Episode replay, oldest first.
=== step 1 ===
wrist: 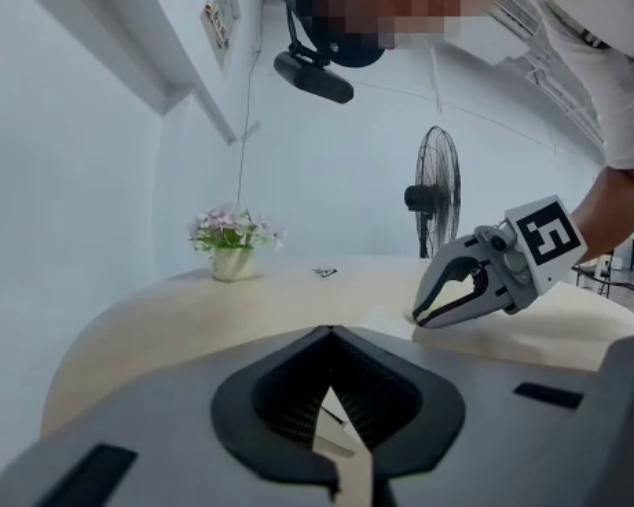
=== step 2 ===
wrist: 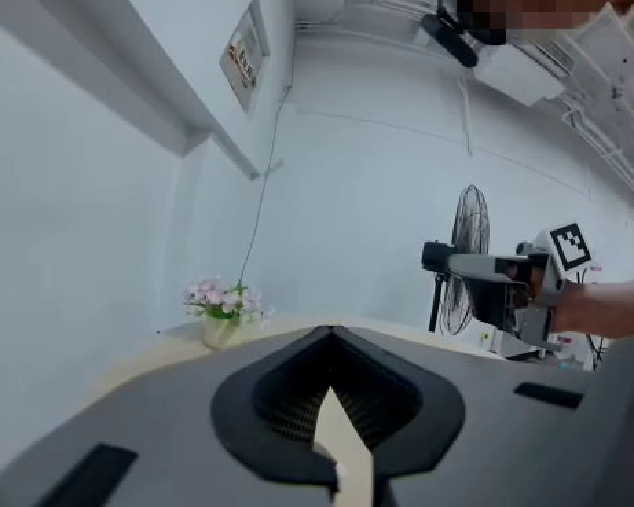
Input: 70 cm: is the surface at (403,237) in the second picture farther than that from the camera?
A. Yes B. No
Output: A.
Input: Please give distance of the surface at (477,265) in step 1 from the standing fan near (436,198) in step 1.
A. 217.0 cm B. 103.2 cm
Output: B.
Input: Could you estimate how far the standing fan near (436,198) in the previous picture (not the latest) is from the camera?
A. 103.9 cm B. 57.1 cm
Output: A.
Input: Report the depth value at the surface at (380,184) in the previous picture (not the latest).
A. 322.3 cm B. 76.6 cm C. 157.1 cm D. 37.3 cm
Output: C.
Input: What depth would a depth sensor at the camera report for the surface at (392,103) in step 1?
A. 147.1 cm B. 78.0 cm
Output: A.
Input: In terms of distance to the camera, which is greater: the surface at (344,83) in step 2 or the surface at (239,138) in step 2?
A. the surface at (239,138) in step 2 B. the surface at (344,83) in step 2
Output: B.
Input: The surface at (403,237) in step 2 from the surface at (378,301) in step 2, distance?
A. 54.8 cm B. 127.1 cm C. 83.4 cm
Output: A.
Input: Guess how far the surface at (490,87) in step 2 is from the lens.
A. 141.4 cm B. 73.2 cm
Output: A.
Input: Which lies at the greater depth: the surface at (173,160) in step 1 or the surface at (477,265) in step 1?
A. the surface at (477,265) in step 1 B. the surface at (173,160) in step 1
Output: B.
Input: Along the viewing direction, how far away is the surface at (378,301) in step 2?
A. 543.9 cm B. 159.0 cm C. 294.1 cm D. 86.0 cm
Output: B.
